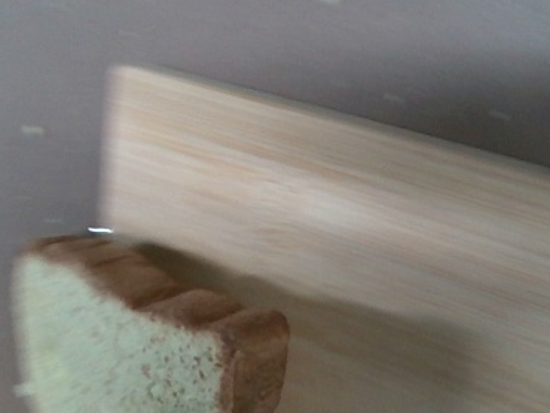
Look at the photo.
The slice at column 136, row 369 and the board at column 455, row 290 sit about 4 inches from each other.
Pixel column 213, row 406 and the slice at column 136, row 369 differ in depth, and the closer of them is pixel column 213, row 406.
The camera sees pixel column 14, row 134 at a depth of 10 inches.
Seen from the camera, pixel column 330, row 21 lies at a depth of 7 inches.
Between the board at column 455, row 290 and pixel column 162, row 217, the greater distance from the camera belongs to pixel column 162, row 217.
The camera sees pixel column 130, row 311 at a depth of 7 inches.
